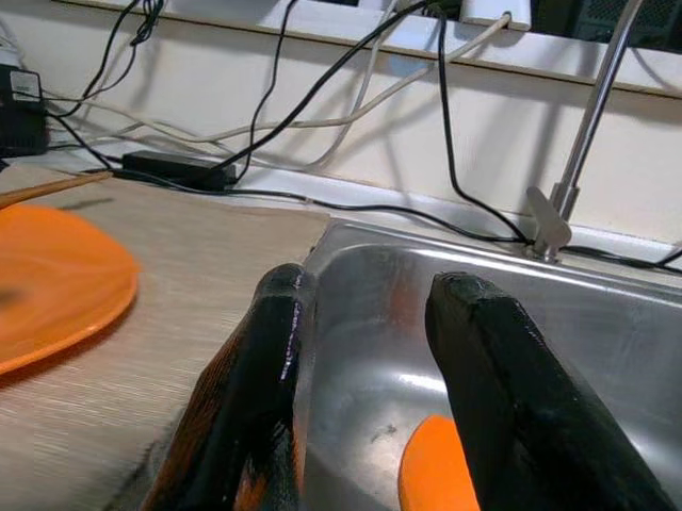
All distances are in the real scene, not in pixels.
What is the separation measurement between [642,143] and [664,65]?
8.6cm

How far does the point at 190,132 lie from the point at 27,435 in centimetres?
51.0

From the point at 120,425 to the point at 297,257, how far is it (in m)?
0.218

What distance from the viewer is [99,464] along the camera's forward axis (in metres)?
0.144

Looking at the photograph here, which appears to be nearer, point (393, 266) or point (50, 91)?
point (393, 266)

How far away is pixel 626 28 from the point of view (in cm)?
40.8

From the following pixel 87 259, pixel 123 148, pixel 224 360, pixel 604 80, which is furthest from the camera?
pixel 123 148

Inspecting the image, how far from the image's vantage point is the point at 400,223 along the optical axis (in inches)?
21.74

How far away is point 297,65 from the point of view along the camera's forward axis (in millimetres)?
544

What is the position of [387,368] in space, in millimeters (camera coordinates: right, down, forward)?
(55, 137, 496)

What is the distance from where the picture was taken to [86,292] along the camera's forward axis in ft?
0.772

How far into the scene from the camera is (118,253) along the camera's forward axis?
28.9 cm

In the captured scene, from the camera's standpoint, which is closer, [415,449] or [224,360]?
[224,360]

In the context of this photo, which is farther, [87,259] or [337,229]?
[337,229]

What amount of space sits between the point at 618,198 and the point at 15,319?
605 mm

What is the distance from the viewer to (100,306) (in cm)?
22.3

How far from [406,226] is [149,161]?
33.9cm

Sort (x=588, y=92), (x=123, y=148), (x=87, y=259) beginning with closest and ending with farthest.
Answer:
1. (x=87, y=259)
2. (x=588, y=92)
3. (x=123, y=148)

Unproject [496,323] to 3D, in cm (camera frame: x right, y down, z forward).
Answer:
(2.6, 1.2, 7.2)

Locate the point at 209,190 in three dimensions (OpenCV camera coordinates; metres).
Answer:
(-0.167, -0.078, 0.545)

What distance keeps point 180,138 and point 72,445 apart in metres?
0.496

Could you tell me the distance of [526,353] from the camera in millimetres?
65

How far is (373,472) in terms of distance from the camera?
0.391m
